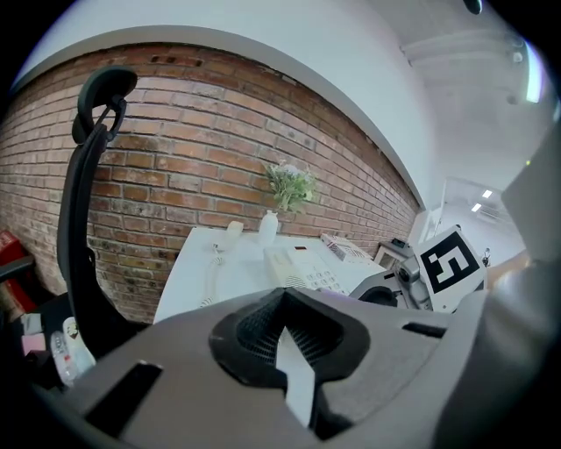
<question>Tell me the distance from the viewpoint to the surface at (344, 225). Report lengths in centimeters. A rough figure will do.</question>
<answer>It's roughly 83 centimeters from the lens.</answer>
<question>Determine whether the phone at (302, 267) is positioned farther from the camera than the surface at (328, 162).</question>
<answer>no</answer>
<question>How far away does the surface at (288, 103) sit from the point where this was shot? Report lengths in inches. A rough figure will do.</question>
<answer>Maybe 18 inches.</answer>
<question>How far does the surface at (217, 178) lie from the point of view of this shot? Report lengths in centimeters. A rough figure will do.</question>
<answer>Close to 44 centimeters.</answer>
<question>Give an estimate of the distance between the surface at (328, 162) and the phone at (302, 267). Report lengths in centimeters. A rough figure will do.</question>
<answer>It comes to 56 centimeters.</answer>
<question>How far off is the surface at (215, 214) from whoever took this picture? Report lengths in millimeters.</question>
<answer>The depth is 479 millimeters.</answer>
